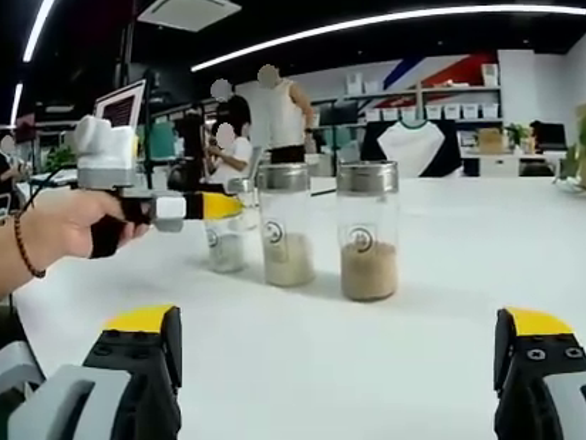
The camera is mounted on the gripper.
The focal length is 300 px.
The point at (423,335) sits 0.199 meters from the camera.
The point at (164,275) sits 0.349 meters from the camera.
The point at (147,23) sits 2.872 meters from the camera.
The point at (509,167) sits 2.177 meters from the camera.
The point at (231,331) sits 0.234 meters from the camera.
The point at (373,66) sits 4.534 meters from the camera.
